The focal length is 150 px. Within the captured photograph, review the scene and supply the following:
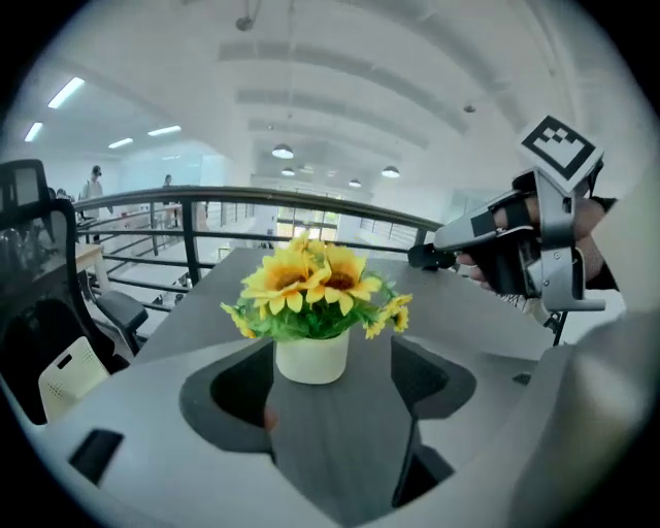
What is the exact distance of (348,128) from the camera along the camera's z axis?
4008mm

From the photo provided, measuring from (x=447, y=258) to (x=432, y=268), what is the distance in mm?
114

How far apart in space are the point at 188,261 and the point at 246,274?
54.7 cm

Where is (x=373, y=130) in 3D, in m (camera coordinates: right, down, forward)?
(1.261, -4.015, 3.893)

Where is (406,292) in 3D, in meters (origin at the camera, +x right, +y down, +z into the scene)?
(0.260, 0.109, 0.515)

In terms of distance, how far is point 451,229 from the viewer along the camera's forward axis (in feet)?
0.473

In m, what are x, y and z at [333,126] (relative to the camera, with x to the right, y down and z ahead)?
(0.033, -4.196, 3.975)

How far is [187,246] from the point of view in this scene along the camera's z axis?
0.651 metres

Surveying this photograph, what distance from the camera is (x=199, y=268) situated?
2.372 feet

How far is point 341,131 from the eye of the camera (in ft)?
13.802

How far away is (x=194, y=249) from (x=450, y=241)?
3.312 feet

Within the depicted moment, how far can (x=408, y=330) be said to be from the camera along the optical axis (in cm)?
33.3

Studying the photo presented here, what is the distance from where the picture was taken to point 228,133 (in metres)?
3.001

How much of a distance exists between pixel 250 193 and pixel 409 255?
0.887 metres

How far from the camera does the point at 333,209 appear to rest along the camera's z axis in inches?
30.66

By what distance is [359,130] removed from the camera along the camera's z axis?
4.032 m

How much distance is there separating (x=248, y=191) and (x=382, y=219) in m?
0.717
